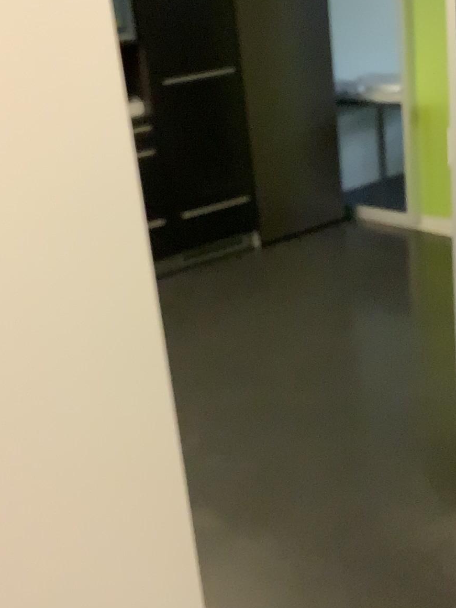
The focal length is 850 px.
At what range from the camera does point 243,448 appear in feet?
9.35

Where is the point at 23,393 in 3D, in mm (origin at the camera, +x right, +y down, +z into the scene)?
(-296, 129, 1240)

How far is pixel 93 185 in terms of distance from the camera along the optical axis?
1.30m

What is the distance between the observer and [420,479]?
2.55 m

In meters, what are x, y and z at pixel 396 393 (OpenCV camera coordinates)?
(0.61, 0.32, 3.10)

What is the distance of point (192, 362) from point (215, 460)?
2.74 feet

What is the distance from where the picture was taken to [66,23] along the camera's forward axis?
48.1 inches

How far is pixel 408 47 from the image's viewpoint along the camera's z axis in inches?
186

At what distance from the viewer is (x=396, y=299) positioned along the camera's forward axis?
4020mm

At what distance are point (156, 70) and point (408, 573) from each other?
9.87 feet

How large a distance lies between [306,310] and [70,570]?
276cm

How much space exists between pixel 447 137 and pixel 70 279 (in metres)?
3.12

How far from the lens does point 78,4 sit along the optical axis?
1.23 m

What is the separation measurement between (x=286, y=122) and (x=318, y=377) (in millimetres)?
2097

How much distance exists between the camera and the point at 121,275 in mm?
1363

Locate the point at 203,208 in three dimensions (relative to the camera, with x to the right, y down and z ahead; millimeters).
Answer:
(-133, -531, 4743)

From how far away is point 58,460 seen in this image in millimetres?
1311
